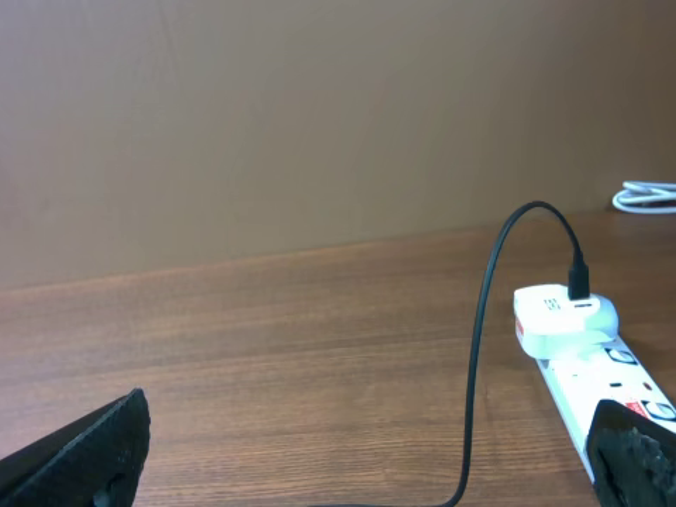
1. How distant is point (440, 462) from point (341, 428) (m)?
Approx. 0.078 m.
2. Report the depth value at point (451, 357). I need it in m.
Approx. 0.386 m.
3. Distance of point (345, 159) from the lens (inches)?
Approx. 23.1 in.
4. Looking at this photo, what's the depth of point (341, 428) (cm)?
Approx. 33.8 cm.
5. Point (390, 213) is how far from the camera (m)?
Approx. 0.617 m.
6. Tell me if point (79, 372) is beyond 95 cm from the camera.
No.
